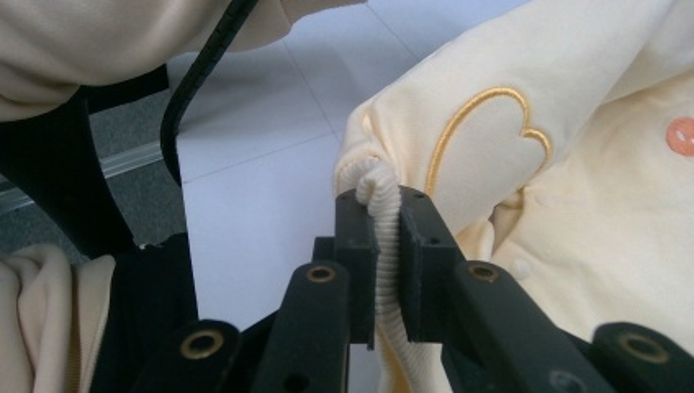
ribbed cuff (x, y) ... 385,228
